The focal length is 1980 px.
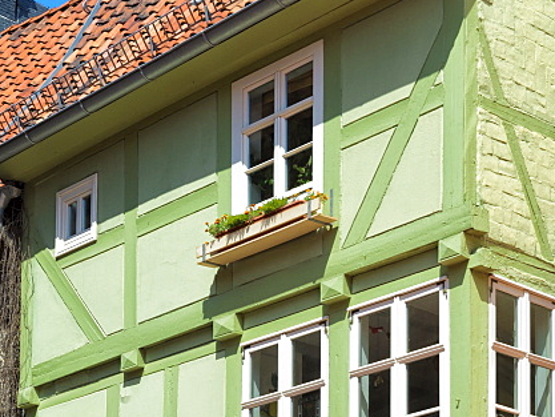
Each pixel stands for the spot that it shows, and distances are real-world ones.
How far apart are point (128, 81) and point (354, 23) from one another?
2.40 m

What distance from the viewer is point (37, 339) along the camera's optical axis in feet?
60.5

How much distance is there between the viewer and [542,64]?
50.4 ft

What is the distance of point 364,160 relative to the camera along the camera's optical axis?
50.0ft

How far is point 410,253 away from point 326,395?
4.14 feet

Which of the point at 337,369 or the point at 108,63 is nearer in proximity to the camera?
the point at 337,369

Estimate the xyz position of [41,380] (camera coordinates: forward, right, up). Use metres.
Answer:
(18.22, -2.17, -1.58)

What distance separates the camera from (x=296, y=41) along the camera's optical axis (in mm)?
16053

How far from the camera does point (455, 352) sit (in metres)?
14.1

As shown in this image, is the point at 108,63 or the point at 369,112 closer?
the point at 369,112

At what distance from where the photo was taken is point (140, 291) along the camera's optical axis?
56.5 ft

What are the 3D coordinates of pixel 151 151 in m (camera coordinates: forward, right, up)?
(17.49, -1.12, 0.51)

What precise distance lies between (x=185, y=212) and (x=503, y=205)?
3.34 metres

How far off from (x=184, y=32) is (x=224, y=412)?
3.44 m

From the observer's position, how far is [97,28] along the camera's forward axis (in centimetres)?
1929

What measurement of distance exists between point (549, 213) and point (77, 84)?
5244 mm

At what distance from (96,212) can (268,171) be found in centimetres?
235

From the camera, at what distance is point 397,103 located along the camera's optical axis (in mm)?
15073

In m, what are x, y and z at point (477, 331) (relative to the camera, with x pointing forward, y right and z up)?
(14.10, 1.40, -0.86)

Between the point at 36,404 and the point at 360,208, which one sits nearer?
the point at 360,208

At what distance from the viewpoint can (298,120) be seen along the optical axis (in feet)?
52.7
